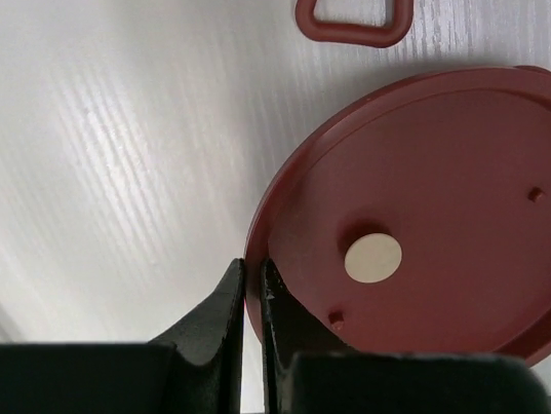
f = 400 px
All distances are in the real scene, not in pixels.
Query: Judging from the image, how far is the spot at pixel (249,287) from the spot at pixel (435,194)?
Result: About 7.9 centimetres.
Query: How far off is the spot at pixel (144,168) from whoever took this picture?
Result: About 17.1 centimetres.
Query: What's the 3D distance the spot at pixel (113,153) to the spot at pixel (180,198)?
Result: About 3.4 centimetres.
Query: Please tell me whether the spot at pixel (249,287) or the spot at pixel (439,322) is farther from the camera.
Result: The spot at pixel (439,322).
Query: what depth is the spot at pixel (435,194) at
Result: About 14.7 centimetres.
